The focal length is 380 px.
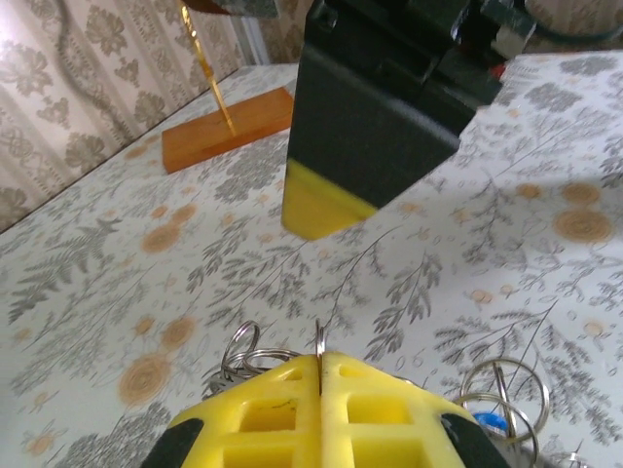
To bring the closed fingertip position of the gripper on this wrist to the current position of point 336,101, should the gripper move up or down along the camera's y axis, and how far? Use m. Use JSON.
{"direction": "up", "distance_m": 0.075}

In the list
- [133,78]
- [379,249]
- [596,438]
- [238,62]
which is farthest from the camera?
[238,62]

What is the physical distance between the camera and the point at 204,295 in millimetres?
338

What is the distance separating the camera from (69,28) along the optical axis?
553mm

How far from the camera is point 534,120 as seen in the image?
16.33 inches

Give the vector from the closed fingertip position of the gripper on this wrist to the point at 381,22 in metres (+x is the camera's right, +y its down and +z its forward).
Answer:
(0.018, -0.097, 0.018)

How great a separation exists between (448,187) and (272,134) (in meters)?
0.28

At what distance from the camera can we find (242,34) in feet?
2.63

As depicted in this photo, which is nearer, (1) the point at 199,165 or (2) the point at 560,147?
(2) the point at 560,147

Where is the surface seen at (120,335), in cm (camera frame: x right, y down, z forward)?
(-16.9, 8.8, 32.7)

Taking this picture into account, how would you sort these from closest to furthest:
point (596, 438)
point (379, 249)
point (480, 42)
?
1. point (480, 42)
2. point (596, 438)
3. point (379, 249)

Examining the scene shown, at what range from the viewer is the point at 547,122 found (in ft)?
1.33

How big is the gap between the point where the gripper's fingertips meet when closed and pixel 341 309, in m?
0.20

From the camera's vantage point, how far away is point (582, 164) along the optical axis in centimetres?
34.5

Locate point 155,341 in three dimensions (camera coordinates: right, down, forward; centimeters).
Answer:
(-13.2, 8.9, 31.3)

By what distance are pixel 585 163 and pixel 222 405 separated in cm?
39.6

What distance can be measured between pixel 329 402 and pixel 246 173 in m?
0.43

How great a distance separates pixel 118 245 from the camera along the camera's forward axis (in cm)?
43.0

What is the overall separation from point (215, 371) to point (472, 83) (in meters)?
0.25

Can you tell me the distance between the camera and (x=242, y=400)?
0.232ft

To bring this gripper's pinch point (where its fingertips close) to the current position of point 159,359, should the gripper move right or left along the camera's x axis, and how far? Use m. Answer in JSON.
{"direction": "left", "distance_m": 0.125}

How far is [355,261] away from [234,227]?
14.6cm

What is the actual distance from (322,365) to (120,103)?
0.69 metres

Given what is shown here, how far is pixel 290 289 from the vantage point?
12.61 inches

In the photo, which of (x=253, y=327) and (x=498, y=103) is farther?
(x=498, y=103)

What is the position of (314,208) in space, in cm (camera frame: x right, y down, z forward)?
(0.0, -0.9, 13.6)

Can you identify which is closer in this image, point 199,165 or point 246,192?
point 246,192
